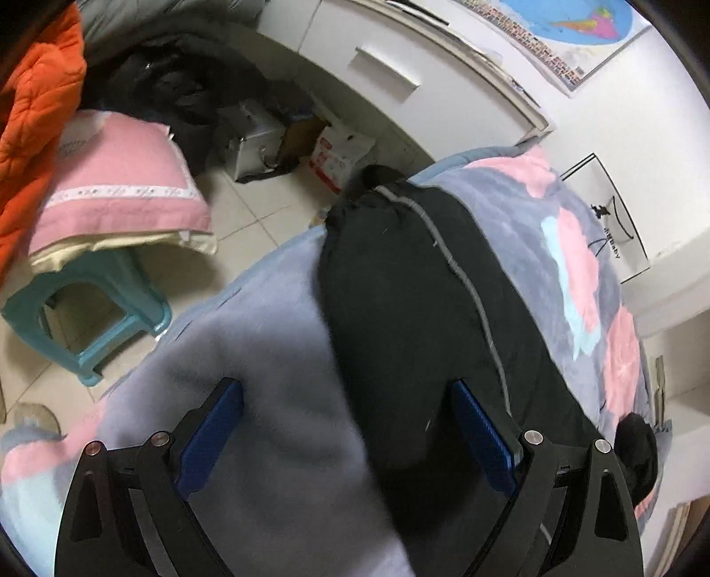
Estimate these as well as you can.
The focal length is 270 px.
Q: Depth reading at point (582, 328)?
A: Roughly 25.2 centimeters.
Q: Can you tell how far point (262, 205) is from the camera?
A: Roughly 78.2 centimeters.
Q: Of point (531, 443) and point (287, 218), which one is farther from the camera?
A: Point (287, 218).
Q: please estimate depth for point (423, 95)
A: Roughly 28.5 centimeters.
